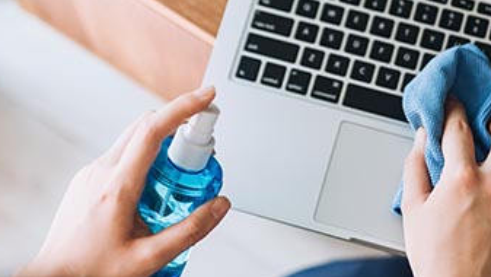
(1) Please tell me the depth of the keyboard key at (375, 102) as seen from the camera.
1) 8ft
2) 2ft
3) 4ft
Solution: 3
